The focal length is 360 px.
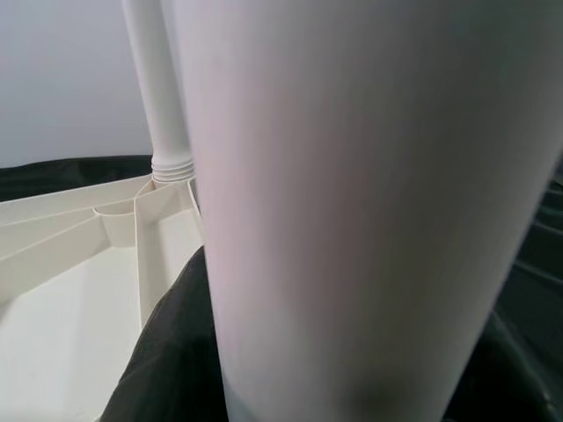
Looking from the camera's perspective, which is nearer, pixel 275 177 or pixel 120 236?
pixel 275 177

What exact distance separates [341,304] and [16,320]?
0.31 meters

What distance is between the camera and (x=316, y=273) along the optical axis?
0.05 metres

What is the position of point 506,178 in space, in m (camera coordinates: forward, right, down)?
(0.046, 0.029, -0.004)

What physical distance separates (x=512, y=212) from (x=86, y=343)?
27.5cm

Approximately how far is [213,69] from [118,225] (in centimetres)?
36.4

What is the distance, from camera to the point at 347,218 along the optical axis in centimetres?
4.7

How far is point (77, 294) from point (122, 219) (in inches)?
3.69

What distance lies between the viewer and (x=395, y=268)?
5.0cm

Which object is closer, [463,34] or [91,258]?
[463,34]

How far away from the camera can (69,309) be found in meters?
0.28

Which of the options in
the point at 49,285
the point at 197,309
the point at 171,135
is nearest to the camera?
the point at 197,309

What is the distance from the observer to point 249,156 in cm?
4.8

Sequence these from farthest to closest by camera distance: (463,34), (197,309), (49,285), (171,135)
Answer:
(171,135)
(49,285)
(197,309)
(463,34)

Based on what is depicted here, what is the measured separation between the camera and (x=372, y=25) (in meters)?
0.04

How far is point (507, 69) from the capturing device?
4.1 centimetres

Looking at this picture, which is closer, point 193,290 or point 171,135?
point 193,290

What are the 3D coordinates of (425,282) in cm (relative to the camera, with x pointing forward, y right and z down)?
(5.1, 2.1, 1.1)

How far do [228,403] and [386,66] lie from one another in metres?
0.06

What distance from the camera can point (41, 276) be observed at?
0.32 m

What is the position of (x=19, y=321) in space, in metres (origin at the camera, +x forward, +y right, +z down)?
(0.268, -0.199, 0.087)

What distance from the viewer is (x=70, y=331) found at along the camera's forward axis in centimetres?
25.7
